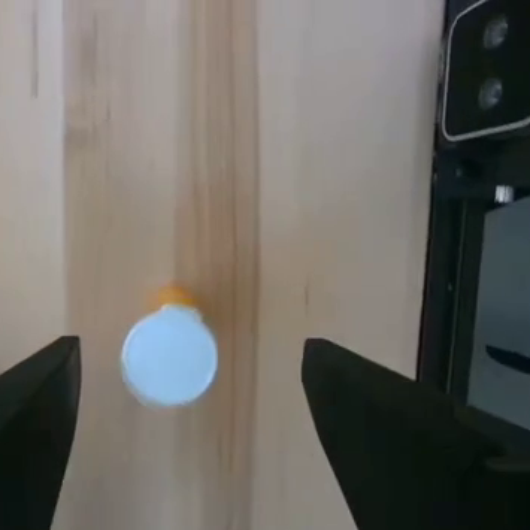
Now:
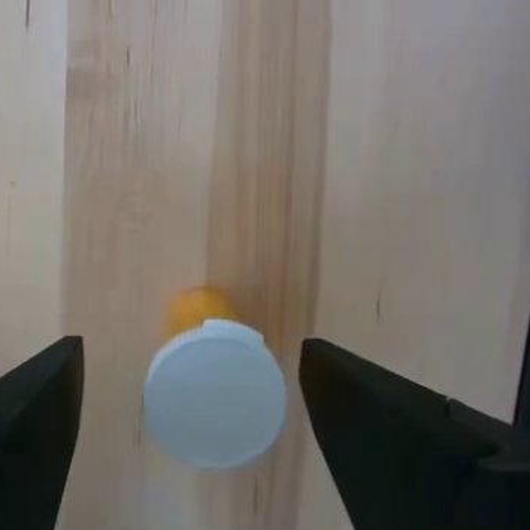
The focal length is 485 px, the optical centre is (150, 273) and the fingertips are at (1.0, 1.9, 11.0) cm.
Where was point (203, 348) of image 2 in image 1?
[159, 325]
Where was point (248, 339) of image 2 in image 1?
[191, 316]
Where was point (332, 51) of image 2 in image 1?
[261, 103]
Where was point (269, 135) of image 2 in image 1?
[217, 166]
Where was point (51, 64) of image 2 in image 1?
[52, 125]
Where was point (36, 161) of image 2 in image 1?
[41, 197]
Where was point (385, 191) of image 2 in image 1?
[307, 207]
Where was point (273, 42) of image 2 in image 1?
[217, 97]
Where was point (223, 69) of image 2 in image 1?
[180, 119]
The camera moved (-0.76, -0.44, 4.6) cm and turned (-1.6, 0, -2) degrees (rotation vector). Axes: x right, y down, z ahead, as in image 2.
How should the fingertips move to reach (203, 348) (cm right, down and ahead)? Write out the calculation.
Same point in image 1: (159, 325)
Lens distortion: small
Corrected for the turn = (159, 325) rotated by (1.6, 0, 2) degrees = (157, 312)
Shift in x = 157 - 203 = -46 px
Pixels from centre = 157 - 150 = 7 px
Depth = (focal length · move right - pixels from centre · move ahead) / shift = (485 · (-0.76) - 7 · 4.6) / (-46) = (-368.6 - 32.2) / (-46) = -400.8 / (-46) = 8.7 cm
Right of the camera = (x - centre x) · depth / focal length = (203 - 150) · 8.7 / 485 = 1.0 cm
Down from the camera = (y - centre y) · depth / focal length = (348 - 273) · 8.7 / 485 = 1.3 cm
From the fingertips = (right, down, depth) - fingertips = (1.0, 1.3, 8.7) - (1.0, 1.9, 11.0) = (0.0, -0.6, -2.3) cm
Between the fingers? maybe
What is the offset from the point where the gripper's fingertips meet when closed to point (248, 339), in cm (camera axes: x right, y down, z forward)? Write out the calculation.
Same point in image 1: (191, 316)
Lens distortion: small
Corrected for the turn = (191, 316) rotated by (1.6, 0, 2) degrees = (190, 304)
Shift in x = 190 - 248 = -58 px
Pixels from centre = 190 - 150 = 40 px
Depth = (focal length · move right - pixels from centre · move ahead) / shift = (485 · (-0.76) - 40 · 4.6) / (-58) = (-368.6 - 184) / (-58) = -552.6 / (-58) = 9.5 cm
Right of the camera = (x - centre x) · depth / focal length = (248 - 150) · 9.5 / 485 = 1.9 cm
Down from the camera = (y - centre y) · depth / focal length = (339 - 273) · 9.5 / 485 = 1.3 cm
From the fingertips = (right, down, depth) - fingertips = (1.9, 1.3, 9.5) - (1.0, 1.9, 11.0) = (0.9, -0.6, -1.5) cm
Between the fingers? maybe
